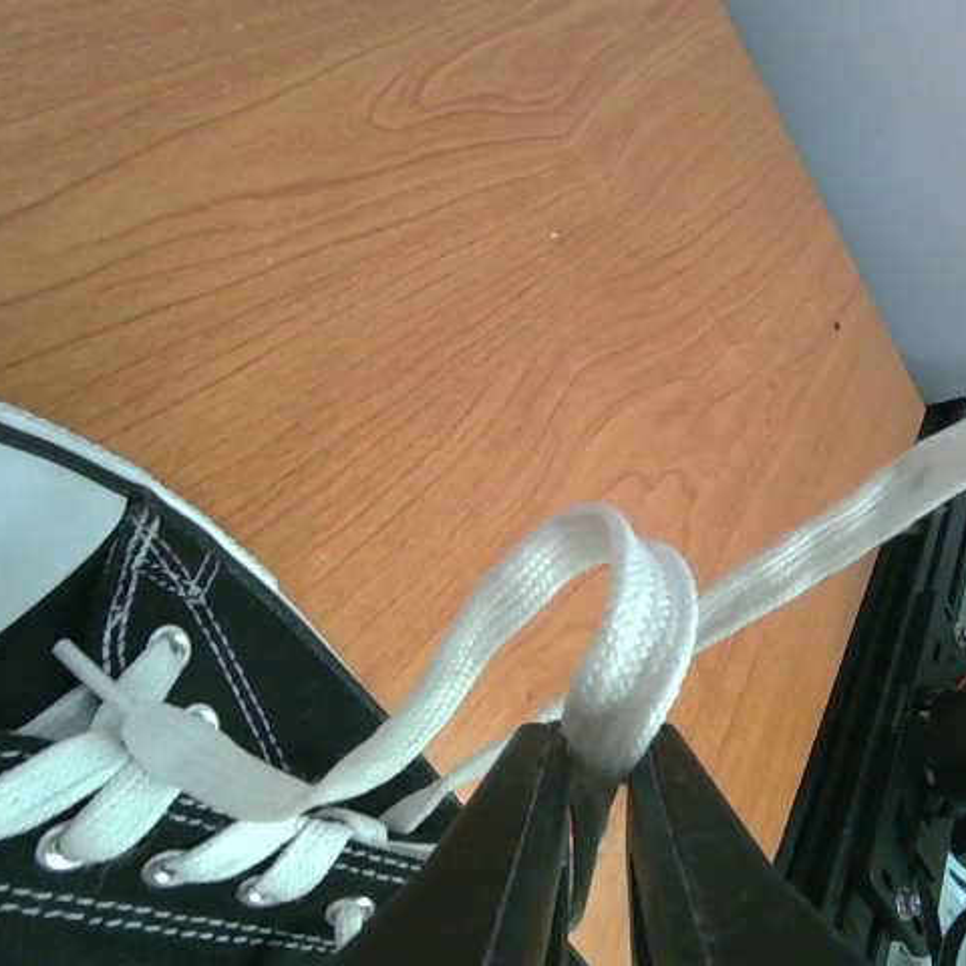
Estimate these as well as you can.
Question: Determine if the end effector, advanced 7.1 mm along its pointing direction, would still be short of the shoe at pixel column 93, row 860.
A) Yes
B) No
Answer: A)

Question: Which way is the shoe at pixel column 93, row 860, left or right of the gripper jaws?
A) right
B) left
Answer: B)

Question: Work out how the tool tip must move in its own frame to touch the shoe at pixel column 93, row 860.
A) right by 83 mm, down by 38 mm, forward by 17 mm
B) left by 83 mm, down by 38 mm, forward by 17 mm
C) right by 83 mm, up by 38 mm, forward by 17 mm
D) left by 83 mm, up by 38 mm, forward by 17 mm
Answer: B)

